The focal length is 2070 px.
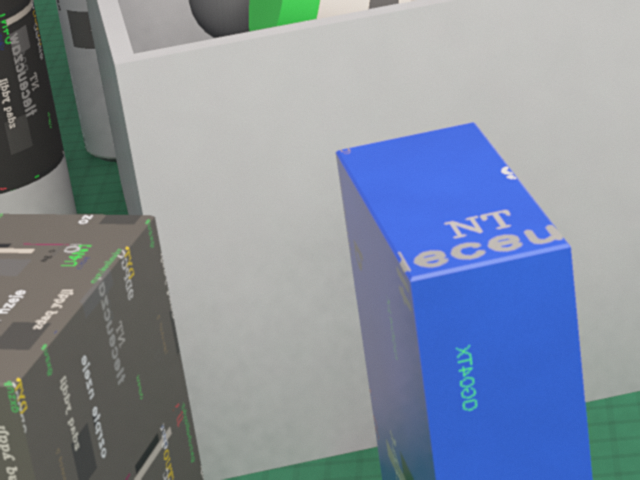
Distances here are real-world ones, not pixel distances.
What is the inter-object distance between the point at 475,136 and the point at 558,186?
159 mm

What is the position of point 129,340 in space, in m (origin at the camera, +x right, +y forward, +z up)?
(-0.054, 0.593, -0.029)

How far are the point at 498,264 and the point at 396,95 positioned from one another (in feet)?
0.686

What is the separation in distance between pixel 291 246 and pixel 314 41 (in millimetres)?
78

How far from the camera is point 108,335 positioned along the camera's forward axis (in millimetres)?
579

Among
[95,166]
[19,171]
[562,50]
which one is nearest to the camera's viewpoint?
[562,50]

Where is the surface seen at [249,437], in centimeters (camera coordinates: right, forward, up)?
(-2.6, 77.6, -7.4)

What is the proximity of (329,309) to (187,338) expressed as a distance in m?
0.053

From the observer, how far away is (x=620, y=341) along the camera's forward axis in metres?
0.788

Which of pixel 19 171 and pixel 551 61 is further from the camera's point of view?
pixel 19 171

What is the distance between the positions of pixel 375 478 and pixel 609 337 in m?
0.105

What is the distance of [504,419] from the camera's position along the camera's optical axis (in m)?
0.549

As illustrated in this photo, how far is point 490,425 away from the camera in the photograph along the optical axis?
1.800 ft

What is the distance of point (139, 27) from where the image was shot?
1.010 m

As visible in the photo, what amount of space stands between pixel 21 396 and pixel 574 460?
14.9 centimetres

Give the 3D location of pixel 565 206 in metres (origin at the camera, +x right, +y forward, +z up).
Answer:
(0.090, 0.760, 0.012)

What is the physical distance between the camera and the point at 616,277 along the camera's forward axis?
2.546 ft

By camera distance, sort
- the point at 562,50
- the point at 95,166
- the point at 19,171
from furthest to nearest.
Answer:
1. the point at 95,166
2. the point at 19,171
3. the point at 562,50

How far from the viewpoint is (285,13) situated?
31.54 inches

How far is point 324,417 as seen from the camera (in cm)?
77.8

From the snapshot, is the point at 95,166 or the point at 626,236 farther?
the point at 95,166

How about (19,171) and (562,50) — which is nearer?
(562,50)

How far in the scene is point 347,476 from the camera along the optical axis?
0.771 metres
